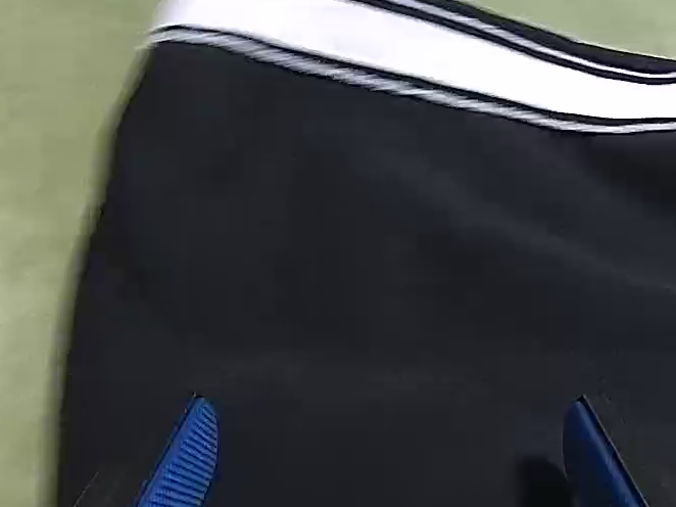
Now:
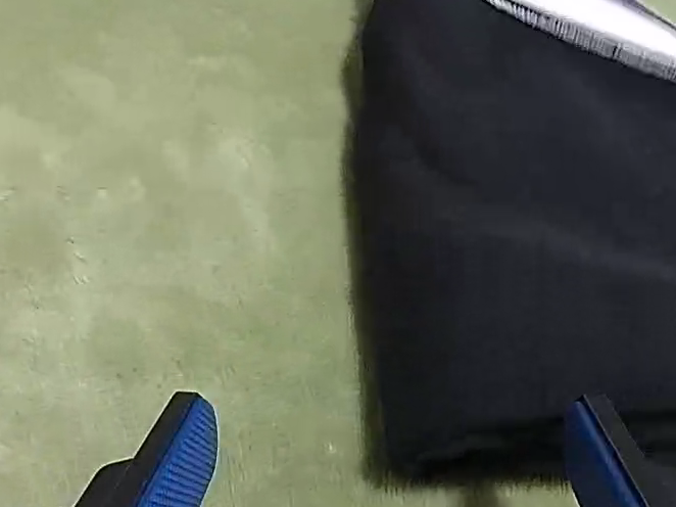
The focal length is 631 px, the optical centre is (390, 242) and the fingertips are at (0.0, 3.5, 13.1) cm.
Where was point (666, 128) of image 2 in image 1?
[503, 156]
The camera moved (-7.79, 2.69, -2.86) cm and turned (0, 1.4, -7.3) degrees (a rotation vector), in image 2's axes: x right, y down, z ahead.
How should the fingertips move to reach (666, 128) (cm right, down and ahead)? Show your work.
Same point in image 1: (503, 156)
Lens distortion: too large to triangulate
Depth ≈ 23.3 cm
Right of the camera ≈ 11.1 cm
Down from the camera ≈ -4.6 cm
From the fingertips = (right, down, depth) - fingertips = (11.1, -4.6, 23.3) - (0.0, 3.5, 13.1) = (11.1, -8.1, 10.2) cm
Between the fingers? no
